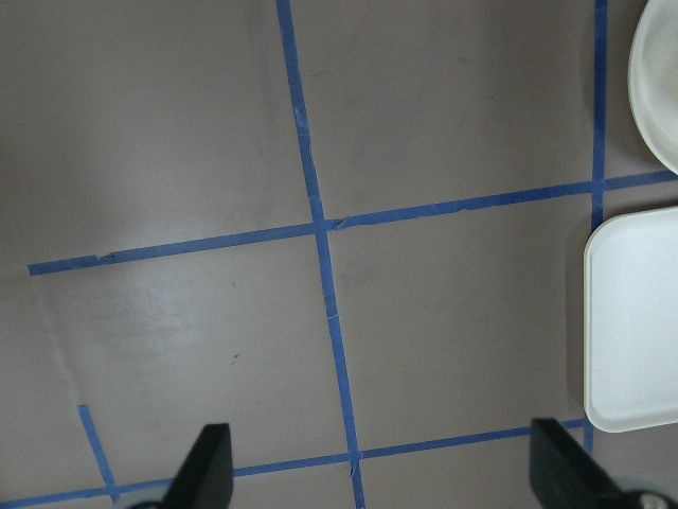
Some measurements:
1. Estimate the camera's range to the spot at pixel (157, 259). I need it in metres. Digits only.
0.417
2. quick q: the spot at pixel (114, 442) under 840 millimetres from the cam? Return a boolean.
true
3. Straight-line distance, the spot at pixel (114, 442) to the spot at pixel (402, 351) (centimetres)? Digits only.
29.2
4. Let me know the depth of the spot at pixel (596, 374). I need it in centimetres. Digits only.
47.2
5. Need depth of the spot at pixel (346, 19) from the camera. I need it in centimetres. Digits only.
36.5
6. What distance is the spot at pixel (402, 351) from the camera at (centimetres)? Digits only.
45.6
